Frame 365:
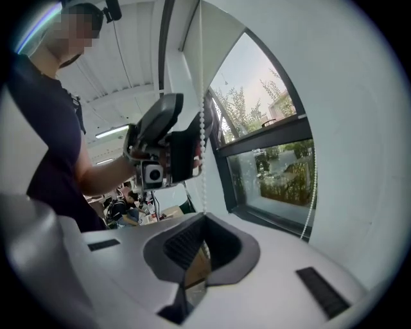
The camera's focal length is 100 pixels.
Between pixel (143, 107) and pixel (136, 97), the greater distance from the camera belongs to pixel (143, 107).
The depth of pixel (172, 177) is 0.158 metres.
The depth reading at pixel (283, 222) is 0.512 metres.
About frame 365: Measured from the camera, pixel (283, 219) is 0.543 metres away.
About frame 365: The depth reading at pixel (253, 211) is 0.773 metres.
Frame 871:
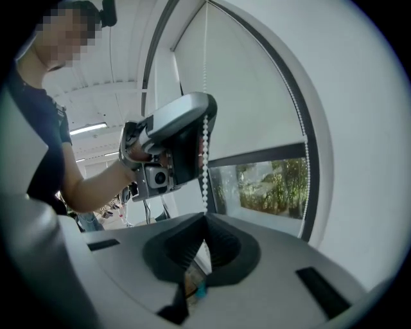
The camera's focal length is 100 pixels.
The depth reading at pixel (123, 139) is 0.111 metres.
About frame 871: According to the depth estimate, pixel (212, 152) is 0.673 metres from the camera.
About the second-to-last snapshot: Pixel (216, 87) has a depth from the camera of 0.802 metres.
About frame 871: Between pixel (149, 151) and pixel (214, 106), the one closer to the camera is pixel (214, 106).
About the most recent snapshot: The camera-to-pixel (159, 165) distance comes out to 0.145 metres.
